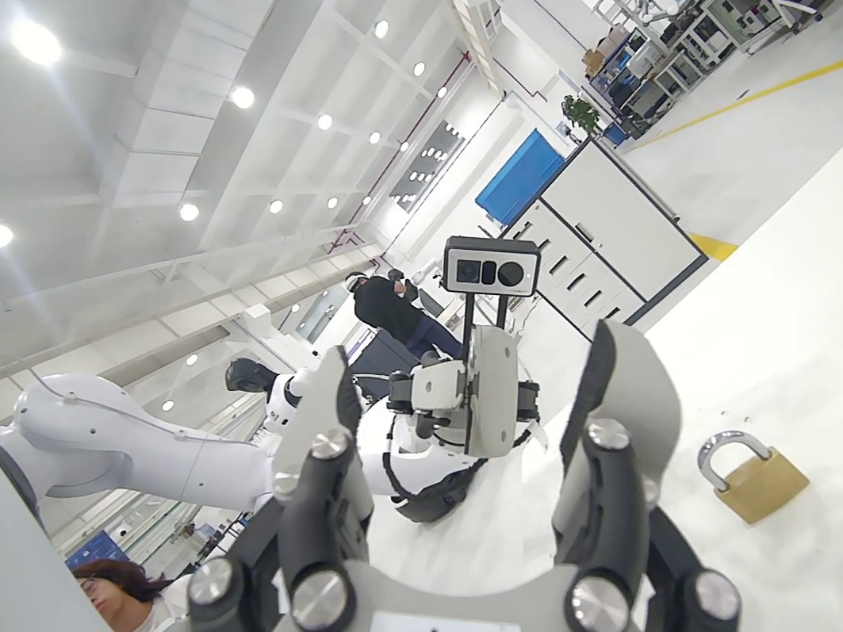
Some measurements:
Q: Please work out how wide the brass padlock is. Measure in metres.
A: 0.058 metres.
Q: What's the distance from my viewpoint to the brass padlock? Measure in metres.
A: 0.220 metres.
